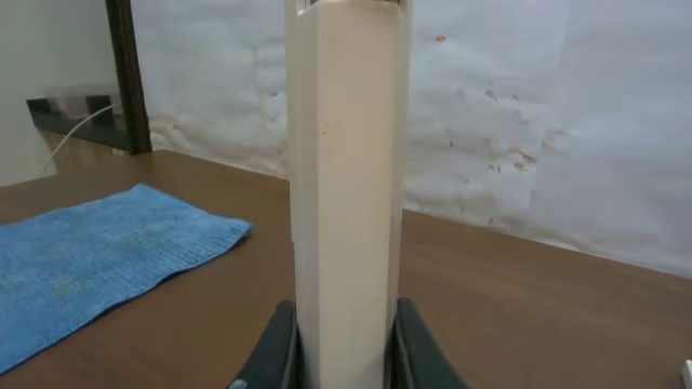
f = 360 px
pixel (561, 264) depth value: 0.413 meters
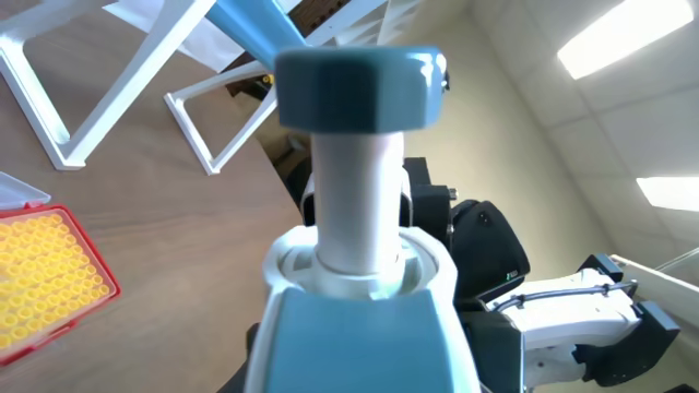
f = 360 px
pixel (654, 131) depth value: 2.313 meters
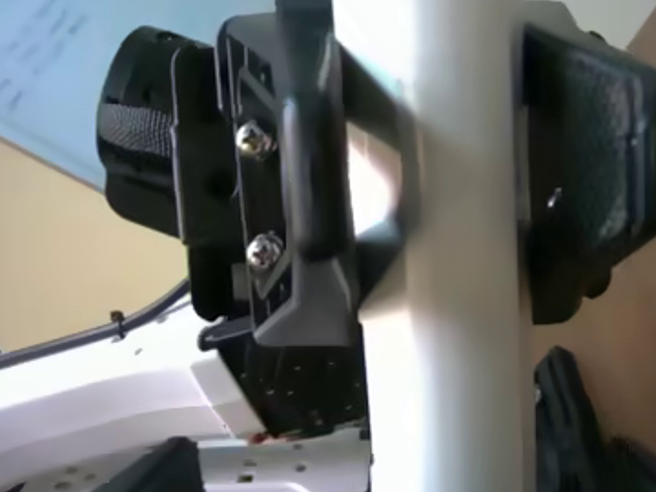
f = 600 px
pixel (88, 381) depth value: 0.275 meters
